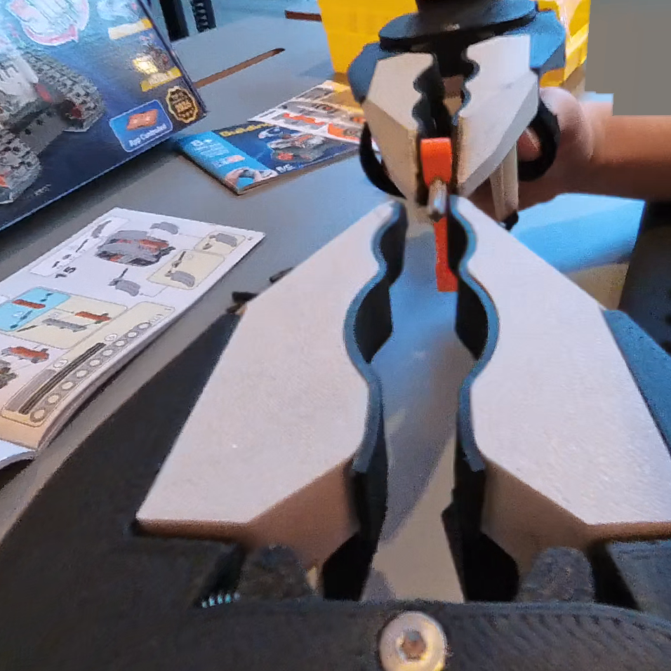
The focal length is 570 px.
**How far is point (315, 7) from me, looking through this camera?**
37.8 in.

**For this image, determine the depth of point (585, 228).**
14.1 in.

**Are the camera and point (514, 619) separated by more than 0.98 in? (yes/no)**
Yes.

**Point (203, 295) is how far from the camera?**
13.9 in.

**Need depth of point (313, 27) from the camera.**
32.8 in.

